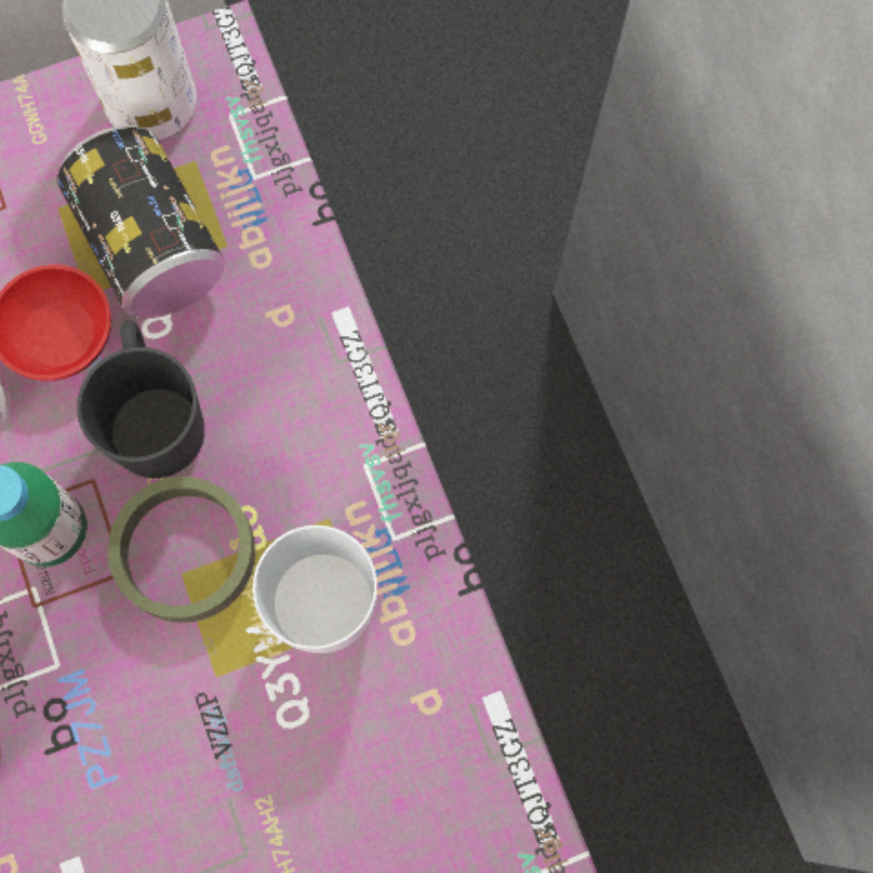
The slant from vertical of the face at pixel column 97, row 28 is 90 degrees.
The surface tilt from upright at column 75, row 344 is 89 degrees.
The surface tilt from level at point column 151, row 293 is 90 degrees.
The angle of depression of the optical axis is 74 degrees.
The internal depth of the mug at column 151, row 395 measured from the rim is 6.3 cm.
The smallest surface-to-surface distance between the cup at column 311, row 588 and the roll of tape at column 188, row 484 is 1.7 cm.
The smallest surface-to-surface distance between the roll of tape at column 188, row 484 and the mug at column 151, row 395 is 0.6 cm.
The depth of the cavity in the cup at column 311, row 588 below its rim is 6.5 cm.
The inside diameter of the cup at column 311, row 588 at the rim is 7.1 cm.
